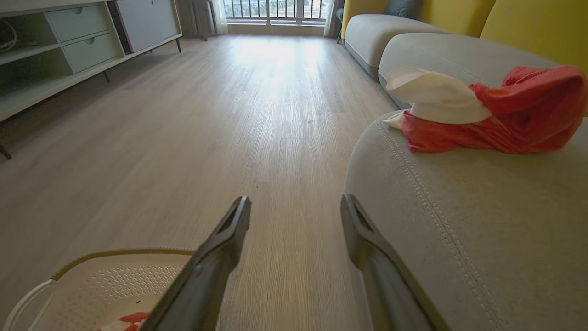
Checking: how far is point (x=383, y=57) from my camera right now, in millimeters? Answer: About 1422 mm.
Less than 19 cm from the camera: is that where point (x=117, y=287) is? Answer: No.
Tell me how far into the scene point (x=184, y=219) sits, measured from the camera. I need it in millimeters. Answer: About 671 mm.
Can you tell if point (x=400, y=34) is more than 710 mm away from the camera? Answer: Yes.
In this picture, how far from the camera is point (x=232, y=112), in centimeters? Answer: About 123.6 cm.
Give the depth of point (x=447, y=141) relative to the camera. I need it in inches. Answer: About 11.2 in.
